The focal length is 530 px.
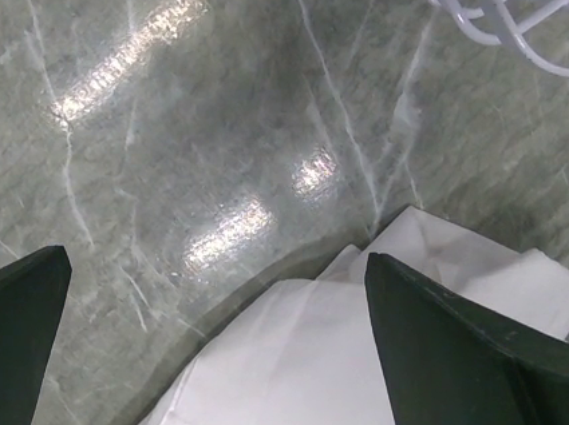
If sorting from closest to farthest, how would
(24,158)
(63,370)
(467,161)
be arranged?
1. (24,158)
2. (467,161)
3. (63,370)

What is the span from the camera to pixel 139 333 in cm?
28.8

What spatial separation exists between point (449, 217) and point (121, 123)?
0.564ft

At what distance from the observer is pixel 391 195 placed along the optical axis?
0.889 ft

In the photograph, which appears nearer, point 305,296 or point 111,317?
point 305,296

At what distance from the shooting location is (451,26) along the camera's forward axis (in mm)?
244

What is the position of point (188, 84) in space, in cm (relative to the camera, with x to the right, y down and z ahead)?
(-4.5, -6.0, 24.2)

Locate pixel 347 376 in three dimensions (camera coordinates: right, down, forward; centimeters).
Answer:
(2.9, 7.8, 25.3)

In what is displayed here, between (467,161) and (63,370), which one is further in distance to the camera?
(63,370)

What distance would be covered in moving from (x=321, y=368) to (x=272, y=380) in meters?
0.025

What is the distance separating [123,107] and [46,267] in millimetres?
131

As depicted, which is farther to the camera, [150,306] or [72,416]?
[72,416]

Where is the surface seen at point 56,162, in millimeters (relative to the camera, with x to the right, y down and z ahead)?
(-112, -25, 249)

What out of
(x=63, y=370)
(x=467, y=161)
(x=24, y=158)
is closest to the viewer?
(x=24, y=158)

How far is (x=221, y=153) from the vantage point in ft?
0.836

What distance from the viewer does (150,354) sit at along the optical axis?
0.293 metres

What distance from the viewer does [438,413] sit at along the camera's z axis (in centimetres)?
10.0

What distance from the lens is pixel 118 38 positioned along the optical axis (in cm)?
23.1

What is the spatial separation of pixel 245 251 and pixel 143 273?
0.056 m

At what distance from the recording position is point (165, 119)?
24.7 centimetres

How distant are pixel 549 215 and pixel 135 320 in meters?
0.226

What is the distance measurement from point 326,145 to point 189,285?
0.104m

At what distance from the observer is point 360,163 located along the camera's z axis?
26.3 cm
